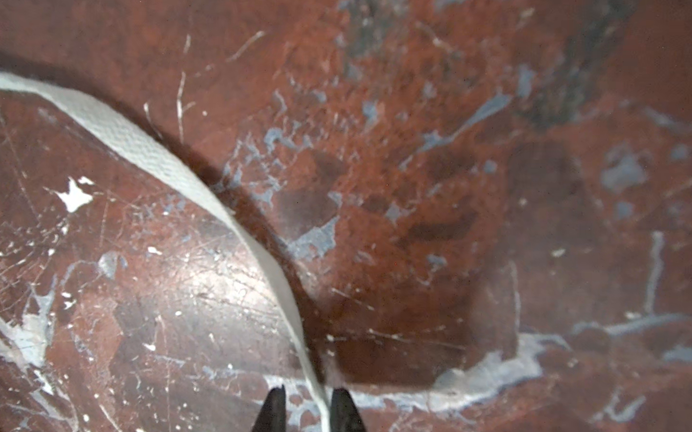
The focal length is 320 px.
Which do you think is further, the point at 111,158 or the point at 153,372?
the point at 153,372

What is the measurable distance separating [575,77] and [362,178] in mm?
47

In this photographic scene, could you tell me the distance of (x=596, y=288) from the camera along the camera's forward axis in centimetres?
8.6

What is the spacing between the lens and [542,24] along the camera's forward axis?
0.069 m

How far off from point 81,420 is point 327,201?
14.9cm

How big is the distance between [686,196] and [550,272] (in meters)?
0.028

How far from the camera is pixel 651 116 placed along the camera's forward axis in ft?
0.241

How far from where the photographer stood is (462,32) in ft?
0.232

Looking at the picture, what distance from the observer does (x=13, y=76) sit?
0.261 feet

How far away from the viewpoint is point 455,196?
0.269ft

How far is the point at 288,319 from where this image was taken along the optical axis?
9.3cm

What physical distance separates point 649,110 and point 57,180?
151mm

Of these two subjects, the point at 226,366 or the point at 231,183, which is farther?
the point at 226,366

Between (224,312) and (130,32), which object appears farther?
(224,312)

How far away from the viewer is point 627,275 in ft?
0.277

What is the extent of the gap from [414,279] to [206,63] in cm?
7.5

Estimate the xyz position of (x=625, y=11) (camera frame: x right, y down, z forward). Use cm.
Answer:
(5.1, -3.6, 6.8)

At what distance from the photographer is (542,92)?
7.3 cm

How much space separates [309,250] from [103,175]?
2.58 inches

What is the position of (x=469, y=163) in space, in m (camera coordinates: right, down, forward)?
(0.028, -0.011, 0.079)

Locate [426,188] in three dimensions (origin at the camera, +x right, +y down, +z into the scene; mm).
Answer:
(19, -6, 82)
